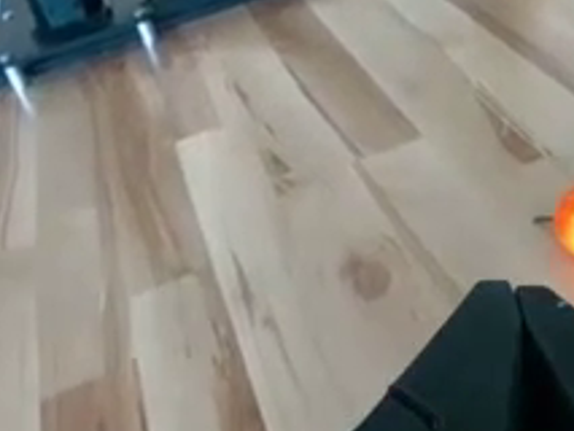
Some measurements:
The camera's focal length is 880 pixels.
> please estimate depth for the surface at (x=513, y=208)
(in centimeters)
Depth: 41.8 cm.
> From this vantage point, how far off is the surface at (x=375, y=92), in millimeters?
Estimated at 557 mm.
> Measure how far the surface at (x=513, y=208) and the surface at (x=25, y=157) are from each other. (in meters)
I get 0.349 m.
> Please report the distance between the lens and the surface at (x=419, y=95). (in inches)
Around 21.2 in.
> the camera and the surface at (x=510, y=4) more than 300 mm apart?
yes
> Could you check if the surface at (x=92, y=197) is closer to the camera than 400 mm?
no
